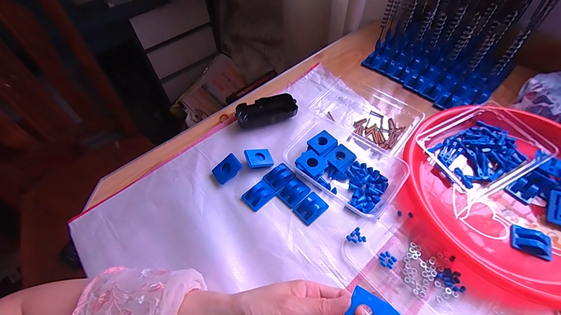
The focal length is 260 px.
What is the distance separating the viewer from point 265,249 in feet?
1.173

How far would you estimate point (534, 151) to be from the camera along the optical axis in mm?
412

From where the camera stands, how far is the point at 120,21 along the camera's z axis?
0.905 metres

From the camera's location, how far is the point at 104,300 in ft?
0.861

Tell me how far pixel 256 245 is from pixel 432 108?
41.1cm

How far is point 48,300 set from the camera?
0.284 metres

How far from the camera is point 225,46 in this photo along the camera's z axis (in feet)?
4.170

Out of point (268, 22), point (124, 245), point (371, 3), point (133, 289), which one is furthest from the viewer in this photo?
point (268, 22)

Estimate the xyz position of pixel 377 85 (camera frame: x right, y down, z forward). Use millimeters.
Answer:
(202, -150, 552)

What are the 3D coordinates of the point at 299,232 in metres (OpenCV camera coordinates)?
(0.027, 0.106, 0.372)

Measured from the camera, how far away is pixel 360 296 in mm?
245

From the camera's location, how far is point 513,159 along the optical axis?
41.1cm

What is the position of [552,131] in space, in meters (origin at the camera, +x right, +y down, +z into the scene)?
(0.422, -0.041, 0.408)

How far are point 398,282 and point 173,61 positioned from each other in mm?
1147

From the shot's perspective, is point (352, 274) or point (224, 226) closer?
point (352, 274)

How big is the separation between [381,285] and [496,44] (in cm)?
46.7

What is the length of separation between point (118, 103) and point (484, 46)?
3.564 ft

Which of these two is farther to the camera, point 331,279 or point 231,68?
point 231,68

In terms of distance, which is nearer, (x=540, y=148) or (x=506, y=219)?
(x=506, y=219)

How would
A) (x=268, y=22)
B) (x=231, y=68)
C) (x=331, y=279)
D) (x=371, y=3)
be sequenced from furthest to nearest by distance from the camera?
(x=231, y=68) → (x=268, y=22) → (x=371, y=3) → (x=331, y=279)

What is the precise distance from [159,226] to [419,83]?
1.780 ft

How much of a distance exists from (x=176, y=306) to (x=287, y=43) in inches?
35.02

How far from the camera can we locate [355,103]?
0.519 m
